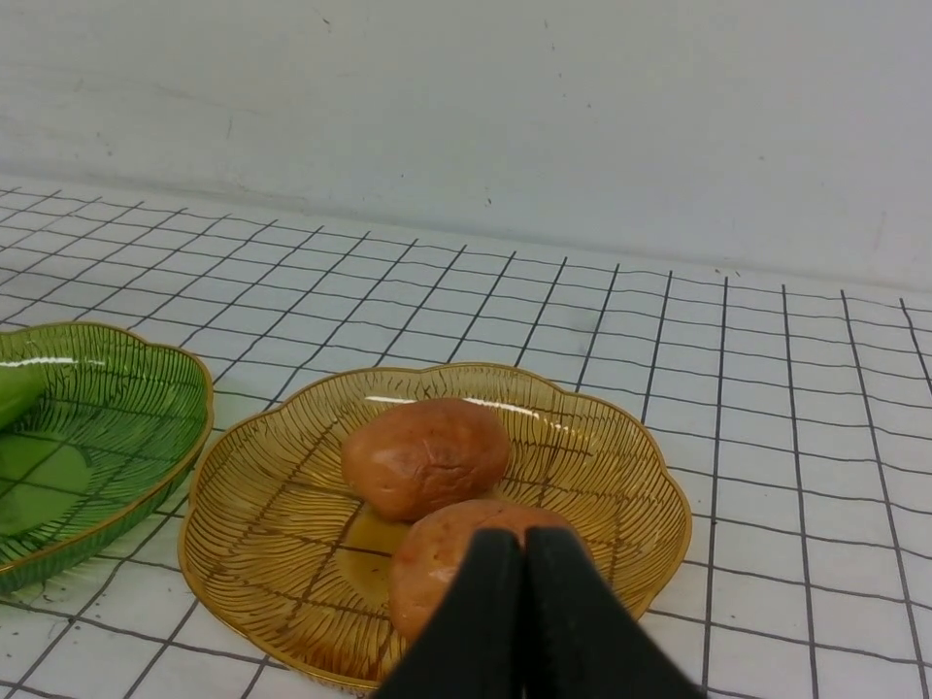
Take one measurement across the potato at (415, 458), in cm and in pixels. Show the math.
Actual size: about 9.1 cm
Endpoints: (348, 484), (503, 426)
Size in pixels = sqrt((503 - 348)^2 + (484 - 426)^2) = 165 px
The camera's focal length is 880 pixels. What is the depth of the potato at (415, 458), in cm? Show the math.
Distance = focal length * actual size / size in pixels = 880 * 9.1 / 165 = 48.5 cm
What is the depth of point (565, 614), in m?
0.09
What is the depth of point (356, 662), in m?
0.40
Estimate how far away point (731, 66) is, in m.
0.72
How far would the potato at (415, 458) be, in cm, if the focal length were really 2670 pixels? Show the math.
Distance = focal length * actual size / size in pixels = 2670 * 9.1 / 165 = 147.3 cm
